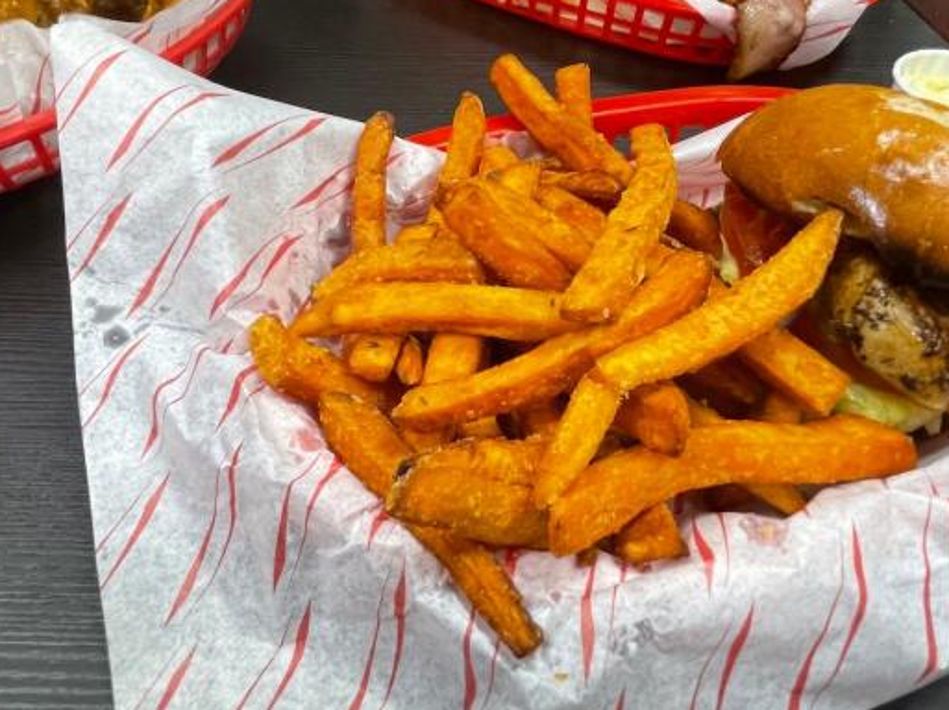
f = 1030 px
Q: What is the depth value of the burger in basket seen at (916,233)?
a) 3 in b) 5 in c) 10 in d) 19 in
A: c)
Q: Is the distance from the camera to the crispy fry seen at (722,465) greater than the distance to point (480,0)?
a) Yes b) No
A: b)
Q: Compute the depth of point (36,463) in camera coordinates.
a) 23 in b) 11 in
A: b)
